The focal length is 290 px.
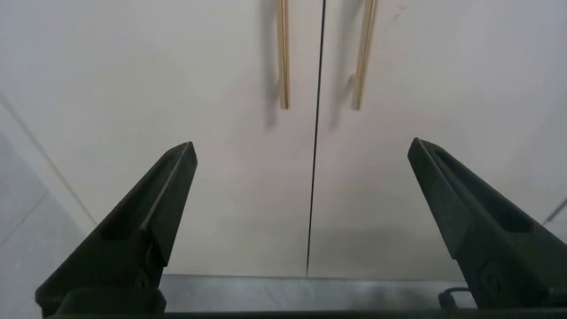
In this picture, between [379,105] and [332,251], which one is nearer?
[379,105]

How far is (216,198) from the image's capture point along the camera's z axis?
1.373 feet

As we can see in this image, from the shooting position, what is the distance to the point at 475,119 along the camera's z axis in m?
0.33

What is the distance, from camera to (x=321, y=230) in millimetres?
479

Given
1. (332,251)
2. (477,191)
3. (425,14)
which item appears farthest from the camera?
(332,251)

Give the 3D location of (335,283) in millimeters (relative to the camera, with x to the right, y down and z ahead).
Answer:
(136, 317, 733)

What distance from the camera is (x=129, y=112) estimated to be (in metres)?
0.32

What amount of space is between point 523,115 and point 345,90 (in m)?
0.21

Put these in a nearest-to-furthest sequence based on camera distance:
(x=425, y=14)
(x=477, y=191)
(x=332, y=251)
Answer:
(x=477, y=191), (x=425, y=14), (x=332, y=251)

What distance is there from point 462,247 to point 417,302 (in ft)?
2.42

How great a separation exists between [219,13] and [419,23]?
0.18 metres

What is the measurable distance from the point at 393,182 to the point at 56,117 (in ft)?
1.40

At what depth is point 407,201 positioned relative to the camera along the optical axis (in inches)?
16.79

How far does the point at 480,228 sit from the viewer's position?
0.08m

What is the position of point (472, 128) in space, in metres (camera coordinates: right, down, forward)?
(0.226, -0.038, 0.336)

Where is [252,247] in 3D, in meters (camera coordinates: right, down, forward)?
(-0.053, 0.155, 0.510)

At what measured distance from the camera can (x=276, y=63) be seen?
0.28 metres

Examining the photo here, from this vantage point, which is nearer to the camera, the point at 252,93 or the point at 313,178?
the point at 252,93

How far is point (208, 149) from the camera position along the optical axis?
1.164 feet

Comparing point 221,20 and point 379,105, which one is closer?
point 221,20

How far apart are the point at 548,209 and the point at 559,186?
2.17 inches

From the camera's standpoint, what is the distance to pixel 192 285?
714 mm

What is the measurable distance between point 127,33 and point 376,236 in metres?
0.45
